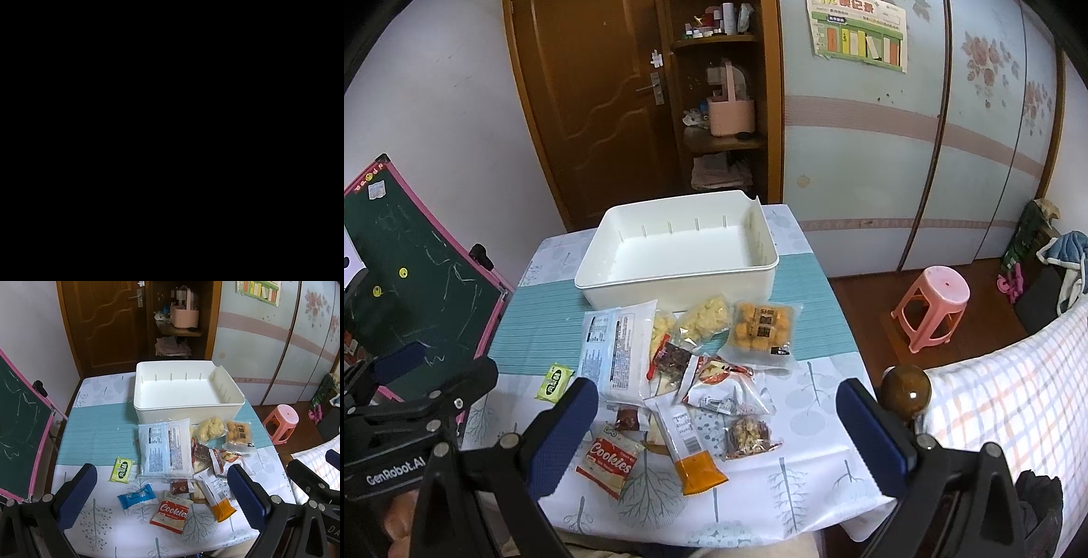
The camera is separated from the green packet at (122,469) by 34.3 cm.
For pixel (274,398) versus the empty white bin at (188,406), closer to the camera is the empty white bin at (188,406).
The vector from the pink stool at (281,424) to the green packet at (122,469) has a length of 125.8 cm.
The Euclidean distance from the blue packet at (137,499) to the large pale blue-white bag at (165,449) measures 12.8 cm.
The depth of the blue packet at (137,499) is 29.3 cm.
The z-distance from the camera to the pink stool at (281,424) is 104.6 cm.
